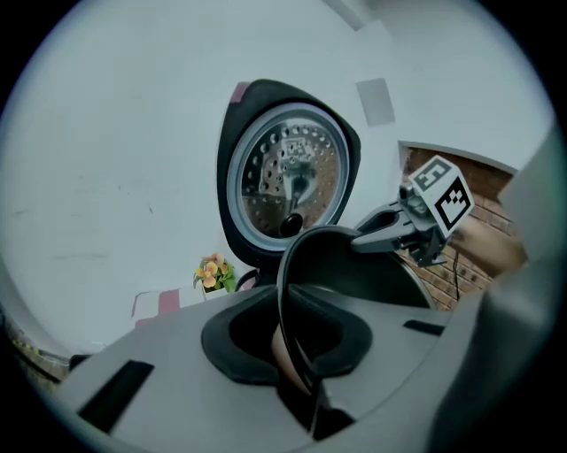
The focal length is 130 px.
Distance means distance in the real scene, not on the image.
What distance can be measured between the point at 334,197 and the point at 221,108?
0.33 m

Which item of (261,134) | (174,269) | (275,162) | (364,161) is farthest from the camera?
(364,161)

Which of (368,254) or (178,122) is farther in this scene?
(178,122)

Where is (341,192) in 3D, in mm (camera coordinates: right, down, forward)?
(125, -64, 261)

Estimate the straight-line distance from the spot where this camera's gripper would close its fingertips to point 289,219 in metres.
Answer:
0.13

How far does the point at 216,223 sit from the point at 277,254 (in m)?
0.21

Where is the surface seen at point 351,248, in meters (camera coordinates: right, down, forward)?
(0.098, 0.035, 0.173)

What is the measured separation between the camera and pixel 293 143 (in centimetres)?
16.1

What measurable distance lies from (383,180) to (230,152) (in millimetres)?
694

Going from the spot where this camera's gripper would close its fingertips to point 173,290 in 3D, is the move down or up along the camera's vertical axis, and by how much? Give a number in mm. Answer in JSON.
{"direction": "down", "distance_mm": 154}

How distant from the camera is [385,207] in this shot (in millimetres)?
202

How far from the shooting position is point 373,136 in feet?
1.74

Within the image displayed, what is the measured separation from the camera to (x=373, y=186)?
0.58 metres

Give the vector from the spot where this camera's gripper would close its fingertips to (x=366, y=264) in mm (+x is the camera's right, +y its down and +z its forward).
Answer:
(120, 10, 66)

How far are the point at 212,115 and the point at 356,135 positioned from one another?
1.015 ft

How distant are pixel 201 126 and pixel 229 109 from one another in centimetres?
22.7

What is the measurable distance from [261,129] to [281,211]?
11.7cm

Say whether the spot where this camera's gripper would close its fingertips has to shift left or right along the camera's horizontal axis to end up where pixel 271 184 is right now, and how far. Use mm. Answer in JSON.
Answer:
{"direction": "left", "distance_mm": 21}

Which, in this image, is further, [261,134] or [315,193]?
[315,193]

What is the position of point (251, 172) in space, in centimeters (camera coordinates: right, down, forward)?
(-3.6, -6.0, 14.9)

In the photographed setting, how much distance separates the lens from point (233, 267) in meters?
0.37

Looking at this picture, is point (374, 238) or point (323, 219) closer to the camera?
point (374, 238)

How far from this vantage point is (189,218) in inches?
11.56

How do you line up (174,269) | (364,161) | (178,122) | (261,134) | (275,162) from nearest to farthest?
1. (261,134)
2. (275,162)
3. (178,122)
4. (174,269)
5. (364,161)

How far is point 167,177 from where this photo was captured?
237mm

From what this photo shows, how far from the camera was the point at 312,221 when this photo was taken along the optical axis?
262 millimetres

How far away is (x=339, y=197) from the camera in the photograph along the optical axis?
0.27 m
